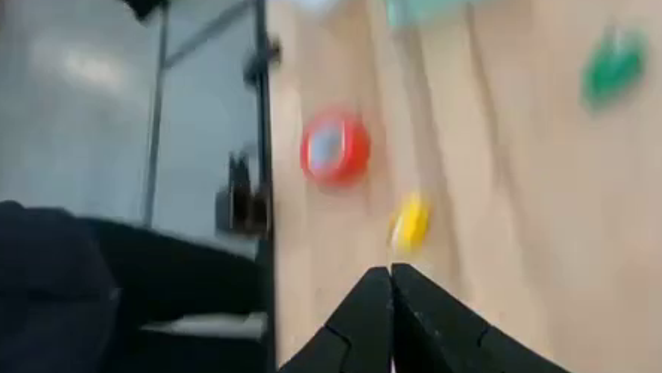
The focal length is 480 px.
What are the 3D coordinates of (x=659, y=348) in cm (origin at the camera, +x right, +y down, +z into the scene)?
(17.4, 8.5, 24.7)

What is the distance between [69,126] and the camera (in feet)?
11.12

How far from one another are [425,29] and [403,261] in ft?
0.65

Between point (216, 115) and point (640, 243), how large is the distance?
6.828 feet

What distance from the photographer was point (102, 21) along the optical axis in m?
3.48

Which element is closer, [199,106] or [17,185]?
[199,106]

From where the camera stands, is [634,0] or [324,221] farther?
[324,221]

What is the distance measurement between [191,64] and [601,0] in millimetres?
2387

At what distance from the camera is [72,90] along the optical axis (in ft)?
11.63

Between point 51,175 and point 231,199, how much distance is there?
3.48 meters

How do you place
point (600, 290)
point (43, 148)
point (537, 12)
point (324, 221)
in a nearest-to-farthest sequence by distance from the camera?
point (600, 290)
point (537, 12)
point (324, 221)
point (43, 148)

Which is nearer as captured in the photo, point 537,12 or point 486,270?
point 486,270

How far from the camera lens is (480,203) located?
335mm

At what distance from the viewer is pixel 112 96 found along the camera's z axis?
119.62 inches

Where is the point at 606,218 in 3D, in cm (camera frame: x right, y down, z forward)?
(16.3, 1.9, 28.0)

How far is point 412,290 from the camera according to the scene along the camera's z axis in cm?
8.9

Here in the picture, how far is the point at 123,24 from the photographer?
322.3cm

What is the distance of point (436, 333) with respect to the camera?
0.07 meters

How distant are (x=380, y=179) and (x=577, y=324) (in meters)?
0.18

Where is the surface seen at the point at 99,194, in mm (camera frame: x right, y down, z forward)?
(-1341, 50, 2813)

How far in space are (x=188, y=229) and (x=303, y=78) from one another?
5.728 ft

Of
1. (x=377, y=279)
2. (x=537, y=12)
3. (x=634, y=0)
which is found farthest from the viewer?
(x=537, y=12)

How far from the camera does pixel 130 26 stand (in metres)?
3.14
